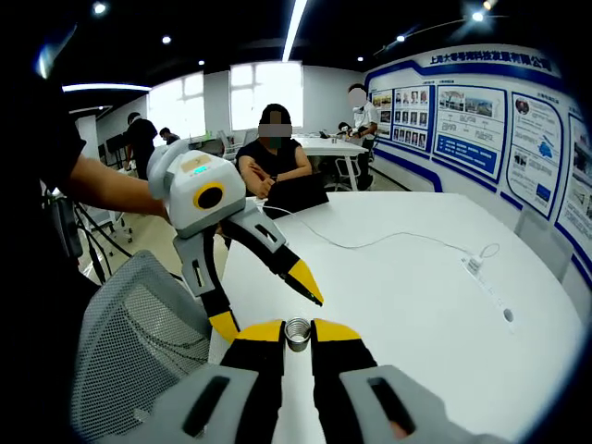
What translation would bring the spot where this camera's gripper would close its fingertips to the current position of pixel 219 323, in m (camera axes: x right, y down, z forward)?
(-0.076, 0.023, 0.025)

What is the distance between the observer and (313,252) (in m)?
0.441

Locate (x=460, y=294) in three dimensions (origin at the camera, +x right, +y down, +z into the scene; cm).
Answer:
(34.2, 14.0, 29.3)

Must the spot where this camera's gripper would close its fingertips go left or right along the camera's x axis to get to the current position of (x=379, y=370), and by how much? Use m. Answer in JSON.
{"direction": "right", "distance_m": 0.024}

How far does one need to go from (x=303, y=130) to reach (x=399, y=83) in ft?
8.053

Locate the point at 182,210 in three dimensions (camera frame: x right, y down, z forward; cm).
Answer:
(-9.2, -1.5, 13.3)

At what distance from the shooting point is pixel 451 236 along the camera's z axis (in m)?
0.482

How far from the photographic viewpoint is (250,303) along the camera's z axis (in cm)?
31.3

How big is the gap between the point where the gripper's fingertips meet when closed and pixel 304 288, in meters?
0.054

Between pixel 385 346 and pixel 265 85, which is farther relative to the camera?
pixel 265 85

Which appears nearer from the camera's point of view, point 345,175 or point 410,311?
point 410,311

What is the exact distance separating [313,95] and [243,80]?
1655mm

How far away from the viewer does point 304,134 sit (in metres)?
3.900

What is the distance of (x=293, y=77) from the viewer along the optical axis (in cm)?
347.2

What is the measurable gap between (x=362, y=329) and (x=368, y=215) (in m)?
0.407

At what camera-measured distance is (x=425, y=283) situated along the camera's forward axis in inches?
13.18

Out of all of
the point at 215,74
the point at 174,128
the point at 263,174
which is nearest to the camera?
the point at 263,174

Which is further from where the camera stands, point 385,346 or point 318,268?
point 318,268

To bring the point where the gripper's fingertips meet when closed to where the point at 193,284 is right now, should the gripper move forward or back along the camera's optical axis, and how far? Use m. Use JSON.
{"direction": "forward", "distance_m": 0.027}

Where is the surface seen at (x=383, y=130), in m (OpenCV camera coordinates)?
(1.748, -2.046, 3.425)

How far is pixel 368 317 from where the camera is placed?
28.4cm

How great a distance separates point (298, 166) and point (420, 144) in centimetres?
250.6

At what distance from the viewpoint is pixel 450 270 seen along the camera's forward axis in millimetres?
358

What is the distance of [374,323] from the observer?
0.273m

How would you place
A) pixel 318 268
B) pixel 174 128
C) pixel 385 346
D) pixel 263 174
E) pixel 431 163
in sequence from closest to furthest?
pixel 385 346 < pixel 318 268 < pixel 263 174 < pixel 431 163 < pixel 174 128

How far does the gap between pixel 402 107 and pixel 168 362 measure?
3.880 meters

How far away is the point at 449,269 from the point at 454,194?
30.01 inches
